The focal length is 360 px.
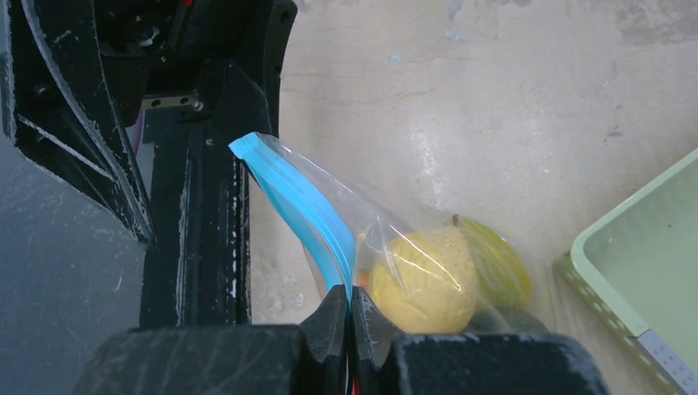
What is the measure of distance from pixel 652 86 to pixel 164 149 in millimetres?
524

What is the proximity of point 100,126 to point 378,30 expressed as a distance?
0.35 meters

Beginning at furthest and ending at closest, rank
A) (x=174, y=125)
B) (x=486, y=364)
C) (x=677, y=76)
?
(x=174, y=125)
(x=677, y=76)
(x=486, y=364)

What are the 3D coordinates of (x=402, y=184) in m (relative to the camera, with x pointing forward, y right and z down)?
(0.360, 0.048, -0.017)

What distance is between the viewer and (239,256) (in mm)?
379

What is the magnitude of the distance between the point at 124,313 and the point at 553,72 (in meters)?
0.52

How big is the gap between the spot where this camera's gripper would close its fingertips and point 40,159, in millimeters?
159

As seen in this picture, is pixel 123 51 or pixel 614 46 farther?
pixel 614 46

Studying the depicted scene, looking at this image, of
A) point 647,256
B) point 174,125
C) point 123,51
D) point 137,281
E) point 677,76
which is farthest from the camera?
point 174,125

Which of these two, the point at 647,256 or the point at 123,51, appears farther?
the point at 647,256

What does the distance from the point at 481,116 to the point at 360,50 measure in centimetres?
16.1

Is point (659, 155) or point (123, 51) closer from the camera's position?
point (123, 51)

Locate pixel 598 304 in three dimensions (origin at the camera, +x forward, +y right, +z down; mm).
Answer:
(265, 183, 77)

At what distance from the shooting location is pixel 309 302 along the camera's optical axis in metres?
0.35

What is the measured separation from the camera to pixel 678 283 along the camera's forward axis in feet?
0.93

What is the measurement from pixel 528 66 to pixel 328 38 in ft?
0.76

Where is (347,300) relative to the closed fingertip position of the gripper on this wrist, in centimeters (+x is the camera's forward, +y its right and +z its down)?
(-2.4, 0.0, -0.2)

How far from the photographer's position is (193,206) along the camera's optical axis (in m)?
0.40

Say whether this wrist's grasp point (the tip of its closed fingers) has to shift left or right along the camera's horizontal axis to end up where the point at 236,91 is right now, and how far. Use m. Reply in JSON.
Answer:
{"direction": "left", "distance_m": 0.075}

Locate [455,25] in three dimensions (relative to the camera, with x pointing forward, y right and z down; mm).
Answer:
(397, 112, -198)

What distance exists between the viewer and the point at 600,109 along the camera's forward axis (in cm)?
33.6

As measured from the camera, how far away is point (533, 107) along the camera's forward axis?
351 mm

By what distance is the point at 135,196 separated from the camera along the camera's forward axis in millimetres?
164

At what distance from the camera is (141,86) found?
19.2 cm

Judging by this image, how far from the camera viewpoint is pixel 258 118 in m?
0.23

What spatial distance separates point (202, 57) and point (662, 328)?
1.271 feet

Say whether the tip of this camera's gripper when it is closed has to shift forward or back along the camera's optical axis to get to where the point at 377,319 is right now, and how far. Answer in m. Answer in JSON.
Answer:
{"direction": "back", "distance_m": 0.046}
